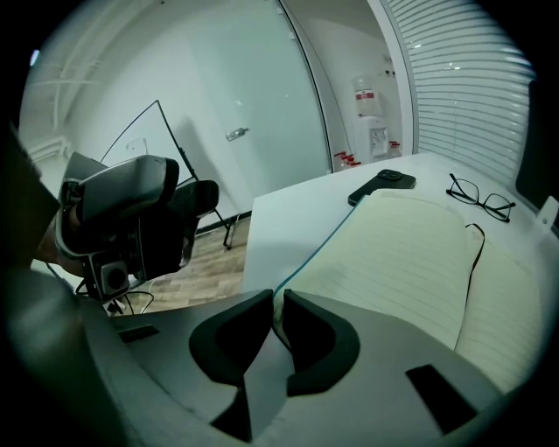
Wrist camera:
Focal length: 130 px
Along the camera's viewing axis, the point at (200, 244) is 174.1 cm out.
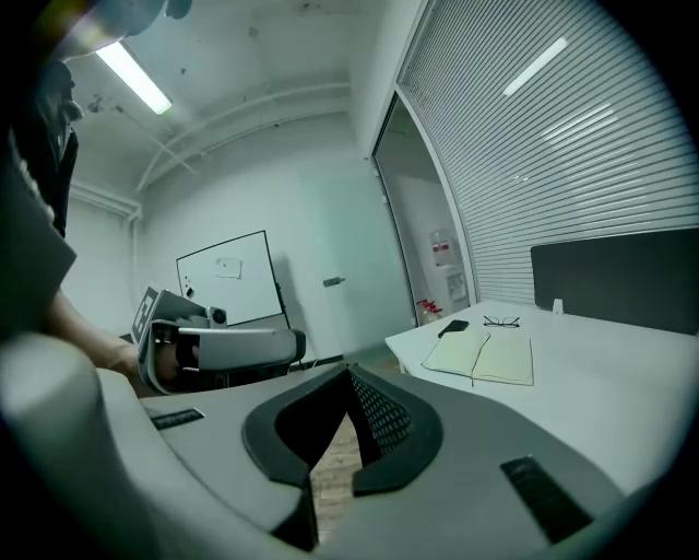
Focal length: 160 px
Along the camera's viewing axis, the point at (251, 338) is 9.0 cm out.
